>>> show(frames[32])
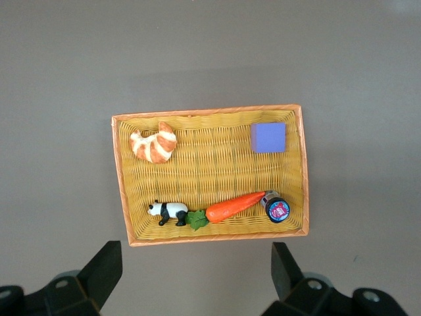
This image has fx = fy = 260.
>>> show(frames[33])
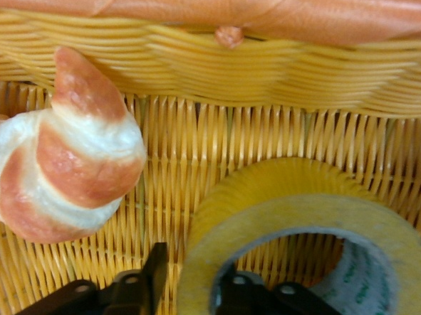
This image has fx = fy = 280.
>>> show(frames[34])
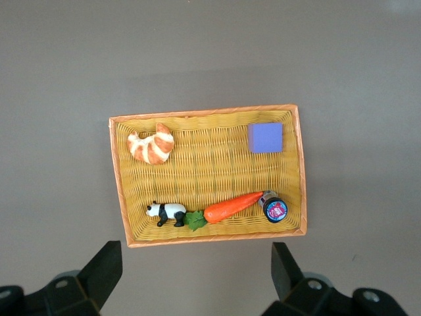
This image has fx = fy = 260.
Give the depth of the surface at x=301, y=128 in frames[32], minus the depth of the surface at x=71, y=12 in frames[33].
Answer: 44.2 cm.
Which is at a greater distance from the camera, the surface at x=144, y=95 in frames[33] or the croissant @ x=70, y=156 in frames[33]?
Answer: The surface at x=144, y=95 in frames[33].
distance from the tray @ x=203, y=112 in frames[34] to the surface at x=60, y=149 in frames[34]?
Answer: ~35.1 cm.
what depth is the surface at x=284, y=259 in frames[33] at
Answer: ~17.1 cm.
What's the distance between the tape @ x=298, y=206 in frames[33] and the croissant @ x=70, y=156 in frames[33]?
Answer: ~9.2 cm.
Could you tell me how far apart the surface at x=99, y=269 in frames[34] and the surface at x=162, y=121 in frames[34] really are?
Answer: ~44.8 cm.
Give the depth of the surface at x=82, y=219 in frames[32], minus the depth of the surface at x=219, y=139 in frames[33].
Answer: 45.7 cm.
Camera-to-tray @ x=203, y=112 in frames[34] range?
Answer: ~52.8 cm.
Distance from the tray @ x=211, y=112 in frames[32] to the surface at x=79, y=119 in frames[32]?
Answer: ~31.0 cm.
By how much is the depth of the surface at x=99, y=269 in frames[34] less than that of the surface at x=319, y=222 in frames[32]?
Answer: 49.5 cm.
